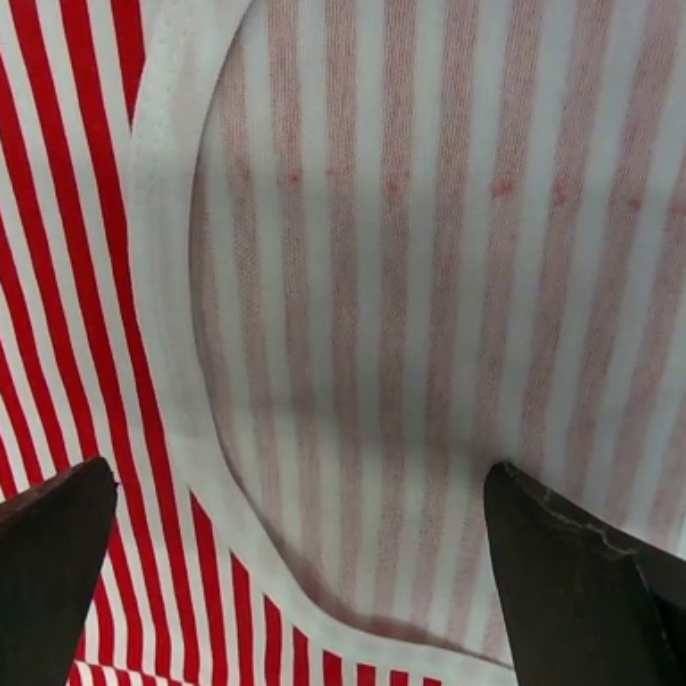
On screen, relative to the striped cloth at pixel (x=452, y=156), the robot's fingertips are lower.
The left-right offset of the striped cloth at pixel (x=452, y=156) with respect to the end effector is 2.7 cm to the right.
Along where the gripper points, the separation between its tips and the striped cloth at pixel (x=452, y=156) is 2.6 cm.
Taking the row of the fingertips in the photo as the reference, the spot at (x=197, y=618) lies below it.
